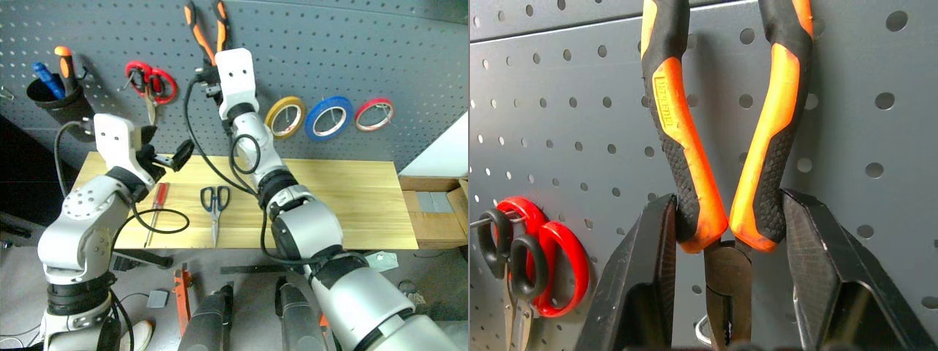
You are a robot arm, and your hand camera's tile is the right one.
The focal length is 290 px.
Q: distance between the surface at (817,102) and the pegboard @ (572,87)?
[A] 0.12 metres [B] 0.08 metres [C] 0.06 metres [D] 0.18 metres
A
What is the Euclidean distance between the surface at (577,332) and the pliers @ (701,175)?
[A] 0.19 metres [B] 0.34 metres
A
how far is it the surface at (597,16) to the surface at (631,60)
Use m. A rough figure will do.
0.03 metres
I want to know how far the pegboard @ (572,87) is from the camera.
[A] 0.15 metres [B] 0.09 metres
A
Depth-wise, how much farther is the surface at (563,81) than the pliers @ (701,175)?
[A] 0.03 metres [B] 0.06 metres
B
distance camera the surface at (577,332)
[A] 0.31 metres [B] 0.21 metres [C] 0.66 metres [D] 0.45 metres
B
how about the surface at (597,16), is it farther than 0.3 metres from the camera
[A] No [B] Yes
A
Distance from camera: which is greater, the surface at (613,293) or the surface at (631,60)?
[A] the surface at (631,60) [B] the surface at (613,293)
A
